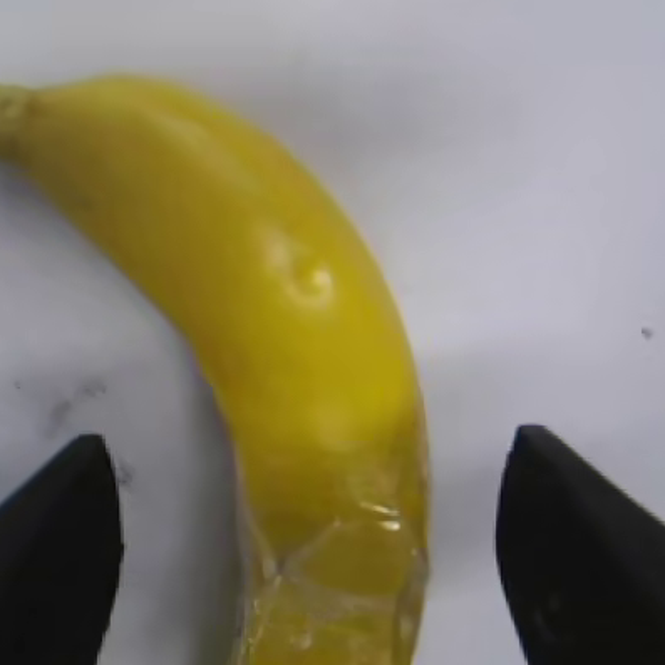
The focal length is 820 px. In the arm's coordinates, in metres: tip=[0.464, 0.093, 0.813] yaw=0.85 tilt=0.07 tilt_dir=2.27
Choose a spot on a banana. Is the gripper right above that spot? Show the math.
Banana: at (288, 379)
Going straight down, the gripper lands at: (315, 502)
Gap right in the image ≈ -0.003 m
Gap up in the image ≈ 0.024 m
Image right, in the arm's axes = (cos(yaw), sin(yaw)) = (cos(0.85), sin(0.85)) = (0.660, 0.751)
Image up, in the arm's axes = (-sin(yaw), cos(yaw)) = (-0.751, 0.660)
Move = gap right * image right + gap up * image up = -0.003 * (0.660, 0.751) + 0.024 * (-0.751, 0.660) = (-0.020, 0.014) m
New position = tip + move = (0.464, 0.093) + (-0.020, 0.014) = (0.444, 0.107) m
Length of the move = sqrt((-0.020)^2 + 0.014^2) = 0.024 m
Lined up (within 0.02 m)? 0.024 >= 0.02, so no
